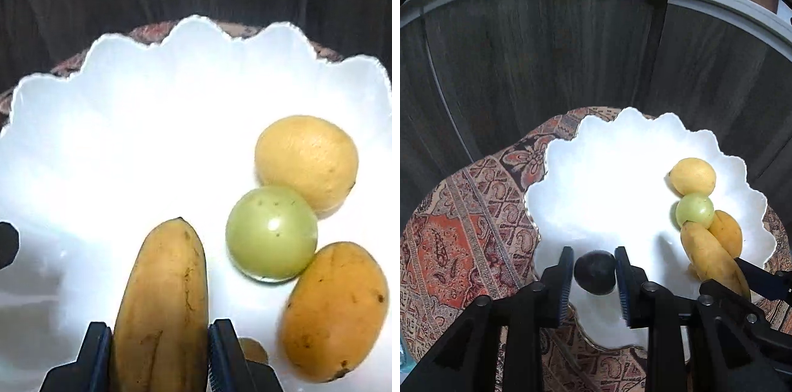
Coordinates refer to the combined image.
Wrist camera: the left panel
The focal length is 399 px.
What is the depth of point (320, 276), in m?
0.175
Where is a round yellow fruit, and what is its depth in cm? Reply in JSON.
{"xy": [306, 164], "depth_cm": 19.4}
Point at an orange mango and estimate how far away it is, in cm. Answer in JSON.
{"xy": [336, 308], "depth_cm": 15.9}
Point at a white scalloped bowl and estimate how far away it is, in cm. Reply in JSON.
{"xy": [23, 118], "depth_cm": 23.8}
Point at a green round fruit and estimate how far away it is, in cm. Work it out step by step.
Pixel: (273, 233)
Edges: (271, 185), (271, 283)
Size in pixels = 283 - 185 = 98 px
Real size ≈ 4.9 cm
Depth = focal length × real size / size in pixels = 399 × 4.9 / 98 = 20.0 cm
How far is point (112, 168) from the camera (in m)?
0.260
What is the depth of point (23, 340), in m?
0.189
